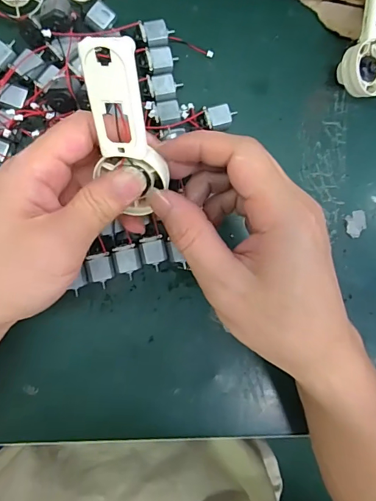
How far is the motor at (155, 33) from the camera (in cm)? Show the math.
Endpoints: (139, 31), (173, 31)
True size ≈ 2.5 cm
Size in pixels = 173 - 139 = 34 px
Focal length ≈ 410 px
Depth = focal length * true size / size in pixels = 410 * 2.5 / 34 = 30.1 cm
